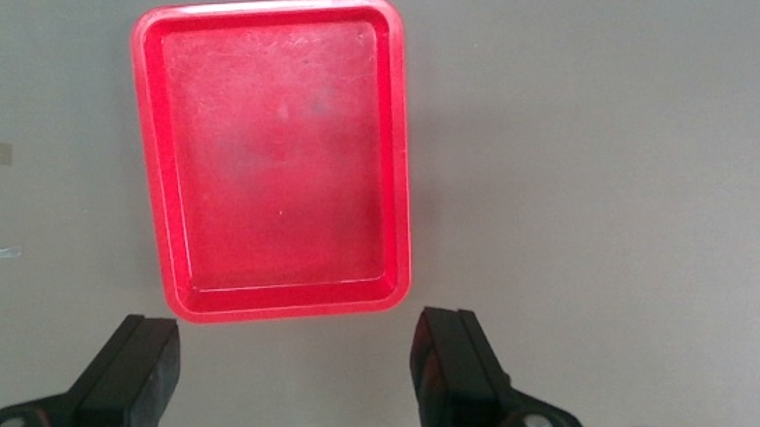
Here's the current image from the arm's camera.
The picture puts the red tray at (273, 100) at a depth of 560 mm.
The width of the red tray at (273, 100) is 263 mm.
